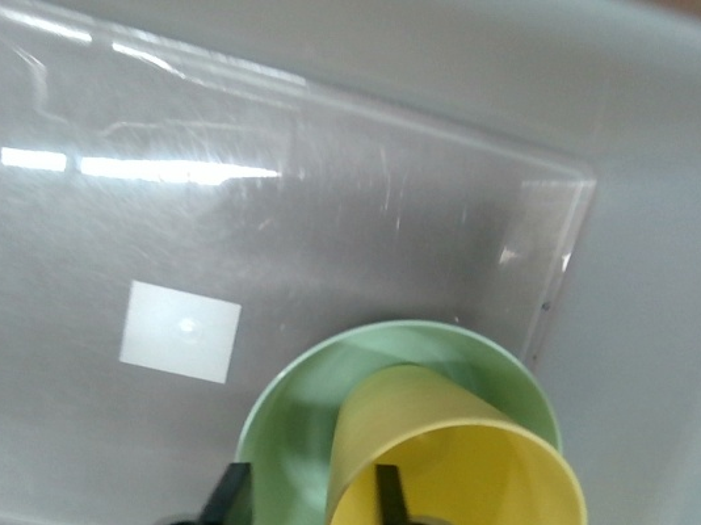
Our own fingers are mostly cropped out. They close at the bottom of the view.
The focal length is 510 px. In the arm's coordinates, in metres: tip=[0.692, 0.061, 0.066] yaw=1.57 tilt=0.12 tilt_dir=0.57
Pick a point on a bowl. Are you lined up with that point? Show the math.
Bowl: pixel (293, 427)
Spot straight below the gripper: (310, 513)
Gap right in the image ≈ -0.007 m
Gap up in the image ≈ 0.008 m
Image right, in the arm's axes = (cos(yaw), sin(yaw)) = (cos(1.57), sin(1.57)) = (0.001, 1.000)
Image up, in the arm's axes = (-sin(yaw), cos(yaw)) = (-1.000, 0.001)
Move = gap right × image right + gap up × image up = -0.007 × (0.001, 1.000) + 0.008 × (-1.000, 0.001) = (-0.008, -0.007) m
Goal = tip + move = (0.692, 0.061) + (-0.008, -0.007) = (0.684, 0.054) m
Length of the move = √((-0.008)² + (-0.007)²) = 0.011 m
Lined up (within 0.02 m)? 0.011 < 0.02, so yes
